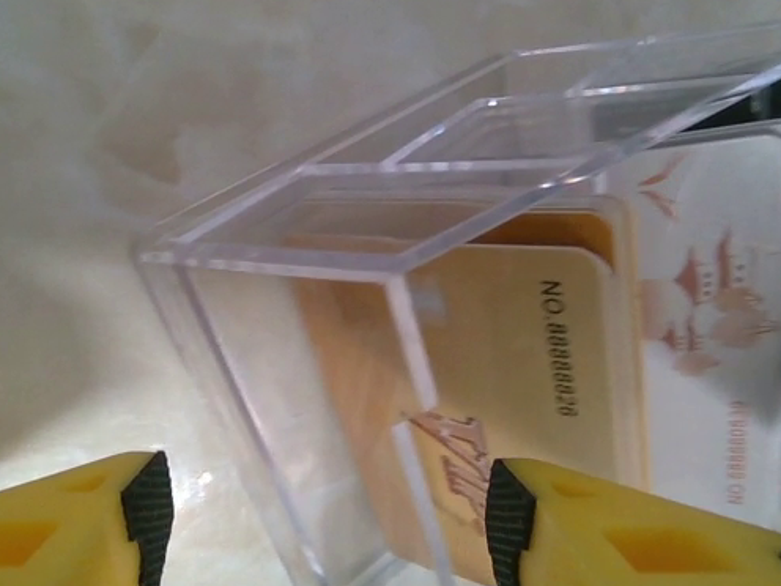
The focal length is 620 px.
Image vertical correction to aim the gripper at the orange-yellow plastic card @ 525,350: up
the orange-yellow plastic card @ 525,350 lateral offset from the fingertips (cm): right 2.9
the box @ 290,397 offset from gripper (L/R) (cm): left 0.8
